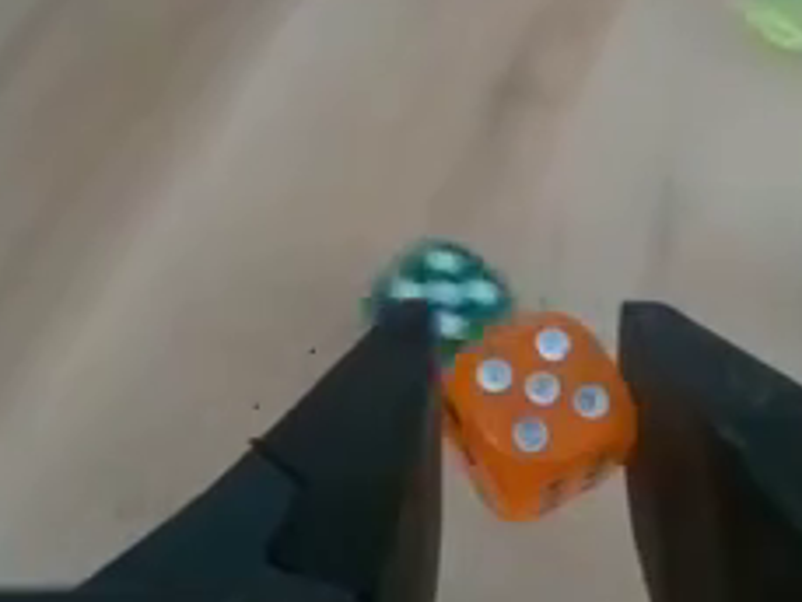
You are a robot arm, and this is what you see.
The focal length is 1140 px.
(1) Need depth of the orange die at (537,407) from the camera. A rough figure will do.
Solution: 10 cm from the camera.
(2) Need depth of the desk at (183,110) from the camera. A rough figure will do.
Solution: 16 cm from the camera.
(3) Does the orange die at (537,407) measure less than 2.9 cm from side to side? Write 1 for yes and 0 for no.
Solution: 1
